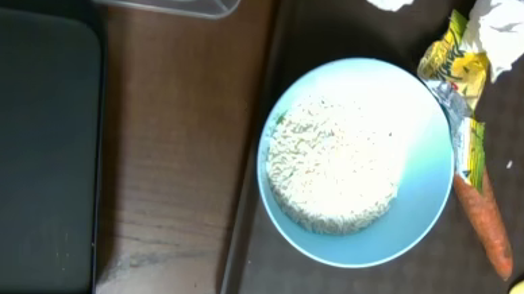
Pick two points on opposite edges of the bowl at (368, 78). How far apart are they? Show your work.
Real size ≈ 12.1 cm
Opposite edges: (355, 58), (355, 267)
Size in the image = 267 - 58 = 209 px
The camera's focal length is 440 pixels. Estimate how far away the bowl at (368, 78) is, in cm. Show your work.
Depth = focal length · real size / size in the image = 440 · 12.1 / 209 = 25.5 cm
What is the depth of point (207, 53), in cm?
26.5
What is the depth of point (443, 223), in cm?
32.4
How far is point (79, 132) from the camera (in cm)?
24.8
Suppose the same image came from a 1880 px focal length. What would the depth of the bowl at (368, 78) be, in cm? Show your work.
Depth = focal length · real size / size in the image = 1880 · 12.1 / 209 = 108.8 cm
